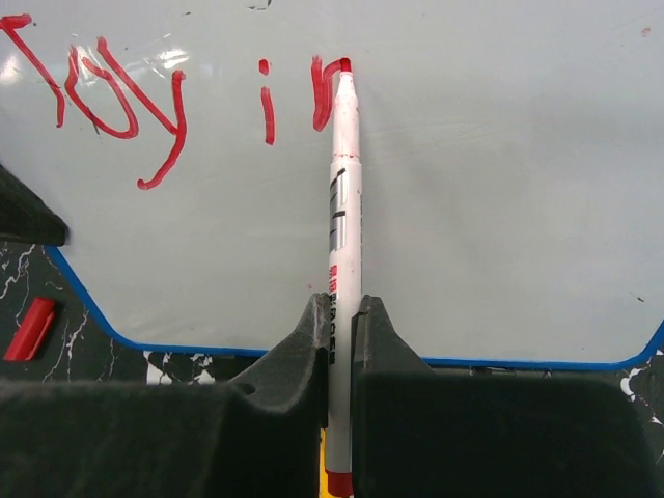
**Question:** How far is it from the spot at pixel (114, 462) over to the board near (514, 208)? I need it in cm.
**Answer:** roughly 15.9 cm

**Question:** Tell me the distance from the viewpoint to the white marker near (344, 187). I need it in cm.
**Answer:** roughly 13.7 cm

**Question:** What's the distance to the spot at pixel (634, 234) from the camera position? I need it in cm.
**Answer:** roughly 16.4 cm

**Question:** For this image, determine the depth of the board near (514, 208). I need it in cm.
**Answer:** roughly 16.4 cm

**Question:** Based on this photo, what's the distance between the spot at pixel (259, 102) and the white marker near (344, 187)? I need it in cm.
**Answer:** roughly 4.5 cm

**Question:** What depth does the camera see the spot at pixel (40, 272) at? I need it in cm.
**Answer:** roughly 32.2 cm

**Question:** Which has the lower depth value, the spot at pixel (259, 102) or the spot at pixel (477, 293)?
**Answer:** the spot at pixel (259, 102)

